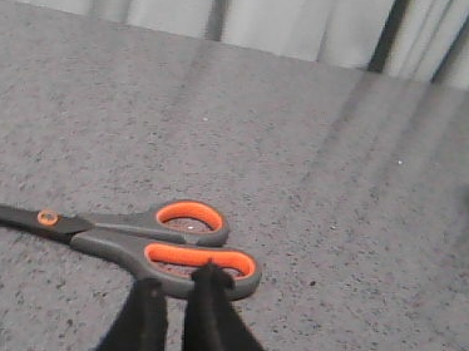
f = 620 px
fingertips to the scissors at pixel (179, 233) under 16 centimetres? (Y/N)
N.
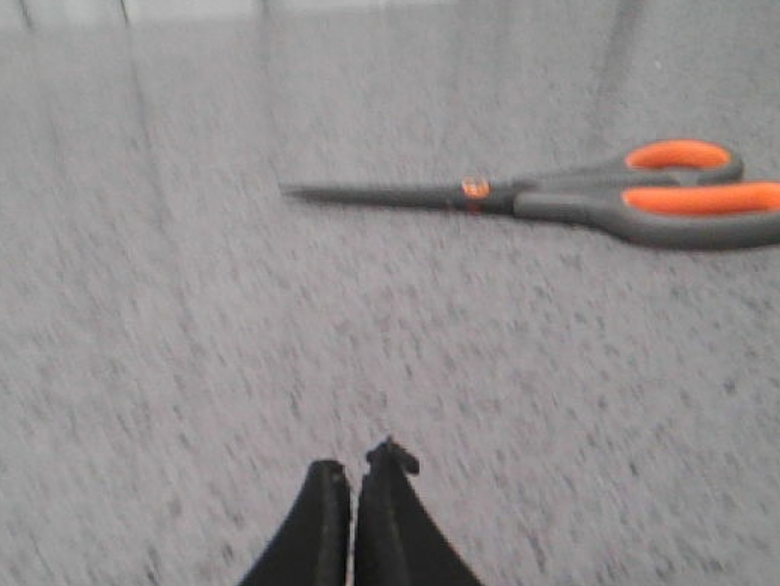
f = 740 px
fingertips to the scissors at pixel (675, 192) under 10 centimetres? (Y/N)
N.
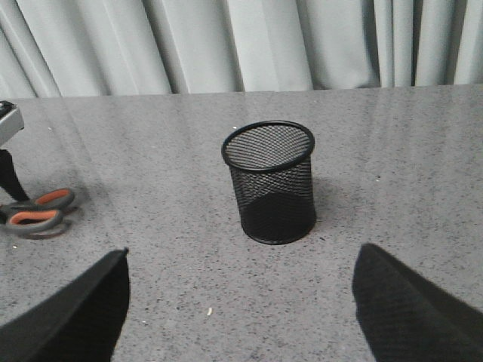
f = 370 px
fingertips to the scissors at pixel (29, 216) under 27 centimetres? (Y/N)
N.
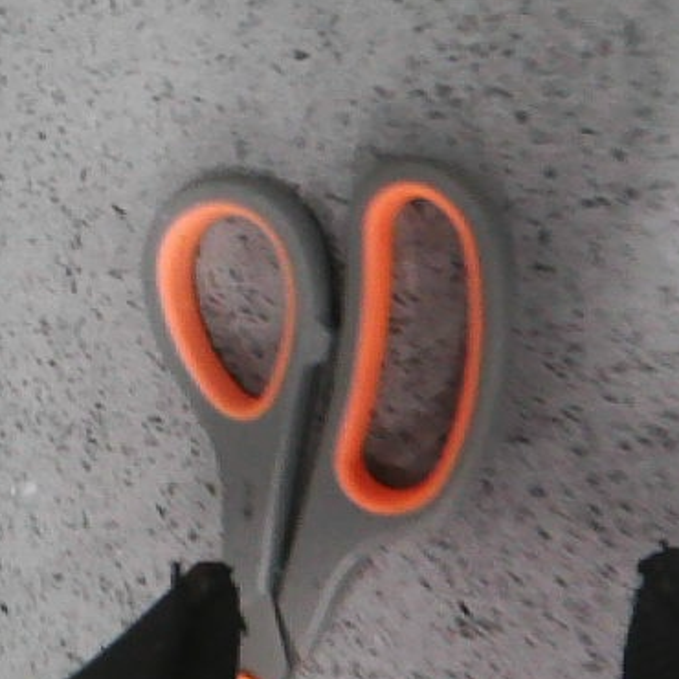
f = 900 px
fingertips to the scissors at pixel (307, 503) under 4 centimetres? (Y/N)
N.
